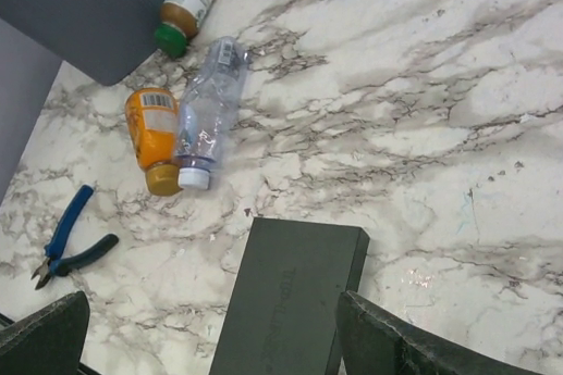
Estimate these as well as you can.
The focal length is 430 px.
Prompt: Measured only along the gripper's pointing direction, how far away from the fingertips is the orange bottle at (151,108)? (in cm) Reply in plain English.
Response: That'd be 34.0cm.

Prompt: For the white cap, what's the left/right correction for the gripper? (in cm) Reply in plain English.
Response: 2.7cm left, approximately.

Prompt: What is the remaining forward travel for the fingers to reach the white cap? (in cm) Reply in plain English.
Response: Still 25.6cm.

